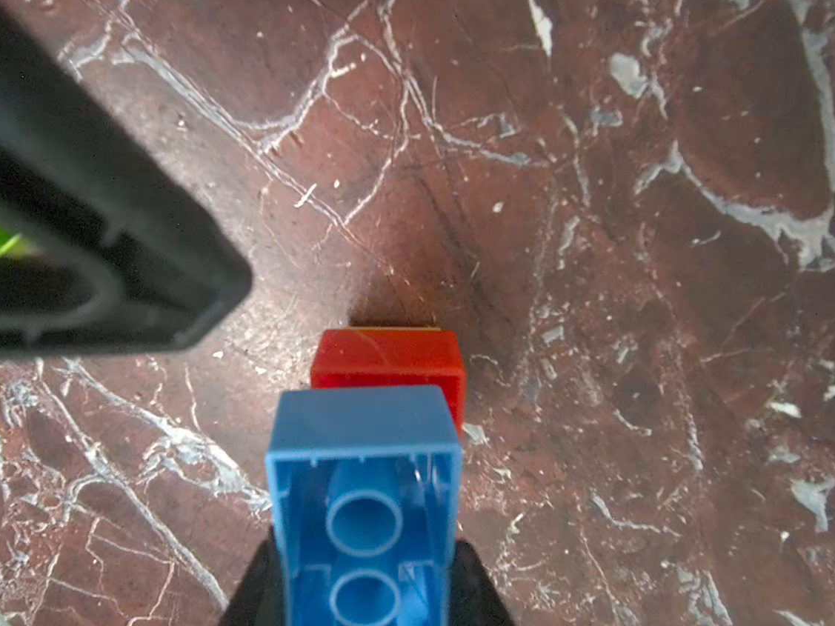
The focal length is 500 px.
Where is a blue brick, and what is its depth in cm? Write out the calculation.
Position in the image: (367, 456)
Edges: (281, 559), (451, 559)
Size in the image = 451 - 281 = 170 px
True size ≈ 2.9 cm
Depth = focal length · true size / size in the image = 500 · 2.9 / 170 = 8.5 cm
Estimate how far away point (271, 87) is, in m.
0.145
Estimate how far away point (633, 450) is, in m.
0.175
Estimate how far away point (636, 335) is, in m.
0.162
